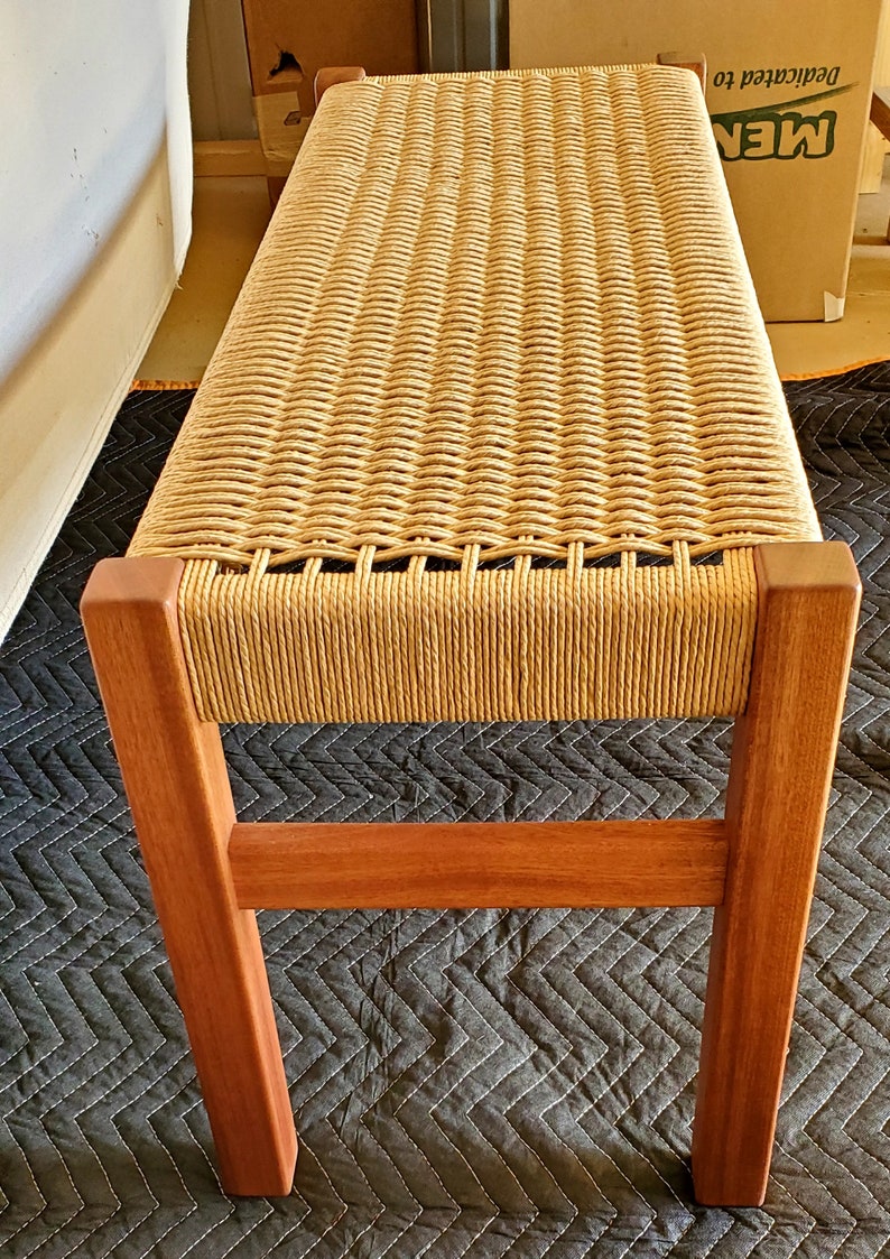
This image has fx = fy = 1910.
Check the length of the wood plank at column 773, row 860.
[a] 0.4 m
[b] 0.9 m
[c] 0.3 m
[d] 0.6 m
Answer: a
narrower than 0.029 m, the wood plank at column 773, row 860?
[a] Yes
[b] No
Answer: b
